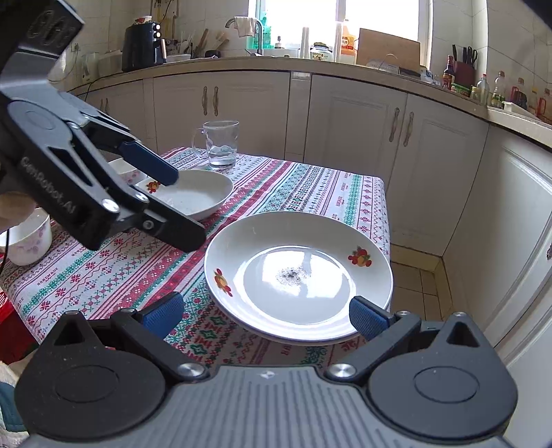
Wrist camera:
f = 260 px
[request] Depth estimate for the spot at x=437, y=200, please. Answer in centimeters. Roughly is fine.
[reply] Close to 91 cm.
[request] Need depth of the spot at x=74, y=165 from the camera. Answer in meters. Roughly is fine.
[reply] Roughly 0.08 m.
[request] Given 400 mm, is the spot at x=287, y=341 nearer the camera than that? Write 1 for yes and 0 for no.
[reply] 1
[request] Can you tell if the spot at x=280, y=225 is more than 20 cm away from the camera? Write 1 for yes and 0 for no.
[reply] 1
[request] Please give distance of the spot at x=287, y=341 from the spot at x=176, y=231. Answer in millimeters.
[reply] Somewhere around 105 mm.
